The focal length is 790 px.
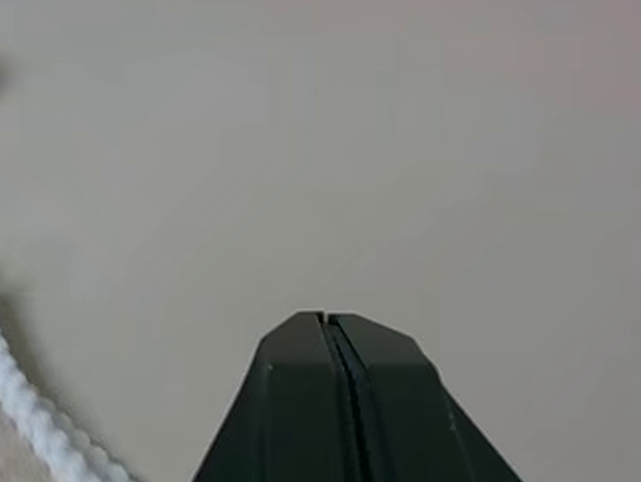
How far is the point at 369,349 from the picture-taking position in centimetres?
7.9

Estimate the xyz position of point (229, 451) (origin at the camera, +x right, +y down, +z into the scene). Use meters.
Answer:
(-0.008, 0.019, 0.069)

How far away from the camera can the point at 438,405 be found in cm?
7.3

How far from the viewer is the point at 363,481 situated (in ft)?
0.216

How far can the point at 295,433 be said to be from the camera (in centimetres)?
6.6

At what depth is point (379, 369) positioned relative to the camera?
7.5 cm

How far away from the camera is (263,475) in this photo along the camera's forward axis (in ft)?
0.204

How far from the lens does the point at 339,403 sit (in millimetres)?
71

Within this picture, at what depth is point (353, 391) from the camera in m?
0.073

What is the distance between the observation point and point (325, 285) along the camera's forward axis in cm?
26.2
